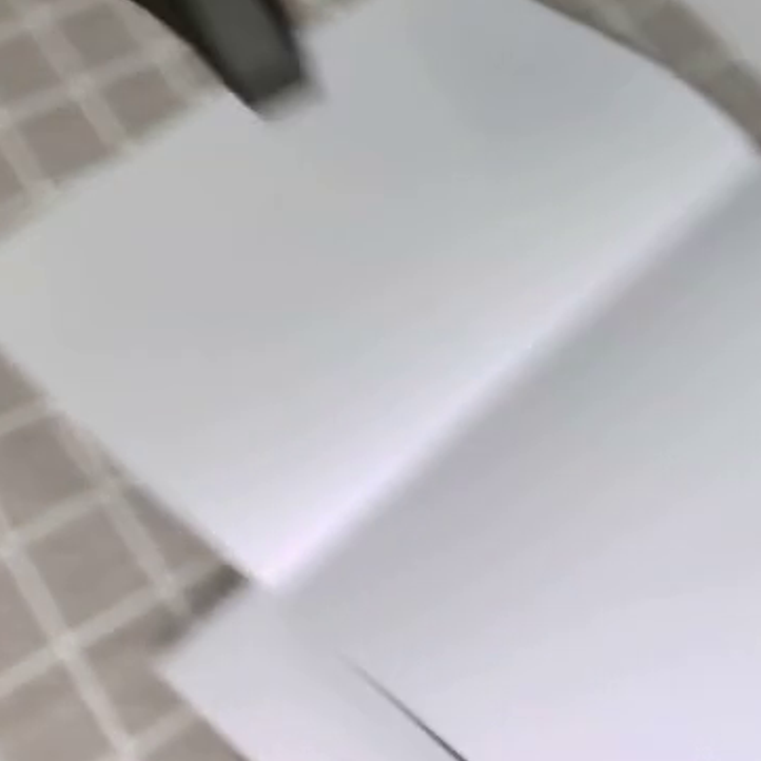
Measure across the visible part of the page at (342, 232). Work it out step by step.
Actual size ≈ 28.3 cm
Opposite edges: (103, 441), (580, 26)
Apparent size = √((580 − 103)² + (441 − 26)²) = 632 px
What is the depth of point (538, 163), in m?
0.547
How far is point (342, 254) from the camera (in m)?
0.522
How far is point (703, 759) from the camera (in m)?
0.402
